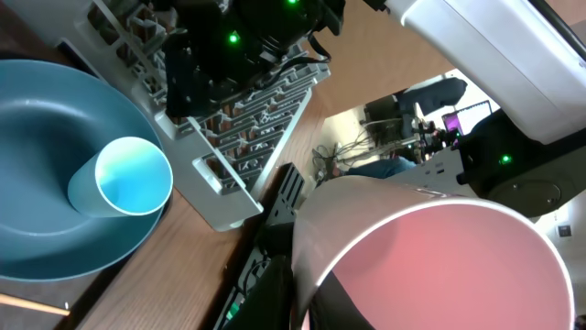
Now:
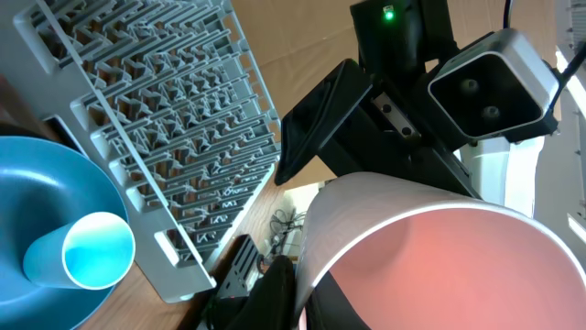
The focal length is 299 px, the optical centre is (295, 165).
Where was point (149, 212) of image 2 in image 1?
[183, 138]
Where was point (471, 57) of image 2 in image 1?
out of view
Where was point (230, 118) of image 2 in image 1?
hidden
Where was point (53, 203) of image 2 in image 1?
[82, 132]
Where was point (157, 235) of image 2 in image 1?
[195, 162]
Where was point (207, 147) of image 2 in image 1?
hidden
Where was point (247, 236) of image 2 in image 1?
[291, 165]
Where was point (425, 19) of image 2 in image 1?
out of view
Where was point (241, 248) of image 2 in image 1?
[286, 177]
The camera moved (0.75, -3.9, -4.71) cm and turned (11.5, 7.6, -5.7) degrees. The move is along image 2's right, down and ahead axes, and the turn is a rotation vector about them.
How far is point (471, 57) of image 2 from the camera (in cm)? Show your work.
Same point in image 1: out of view, so can't triangulate
Estimated depth ≈ 14.4 cm
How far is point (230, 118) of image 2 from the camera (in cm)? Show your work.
Same point in image 1: hidden, so can't triangulate
Estimated depth ≈ 74.4 cm
